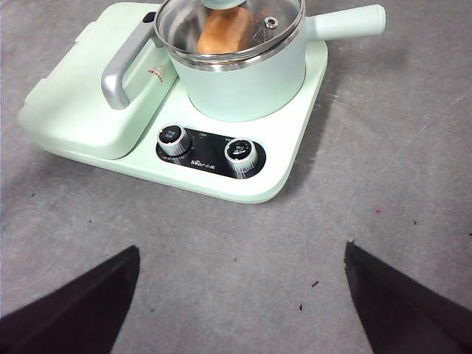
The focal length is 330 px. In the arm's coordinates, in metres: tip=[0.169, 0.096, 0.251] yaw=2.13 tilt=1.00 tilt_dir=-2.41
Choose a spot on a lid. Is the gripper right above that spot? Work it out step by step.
Lid: pixel (181, 18)
Where the gripper would land: (303, 347)
Gap right in the image ~ -0.089 m
Gap up in the image ~ 0.310 m
Image right, in the arm's axes = (cos(yaw), sin(yaw)) = (cos(2.13), sin(2.13)) = (-0.531, 0.848)
Image up, in the arm's axes = (-sin(yaw), cos(yaw)) = (-0.848, -0.531)
Move = gap right * image right + gap up * image up = -0.089 * (-0.531, 0.848) + 0.310 * (-0.848, -0.531) = (-0.216, -0.240) m
Target = tip + move = (0.169, 0.096) + (-0.216, -0.240) = (-0.047, -0.144) m
Distance to move = sqrt((-0.216)**2 + (-0.240)**2) = 0.323 m
Lined up (within 0.02 m)? 0.323 >= 0.02, so no
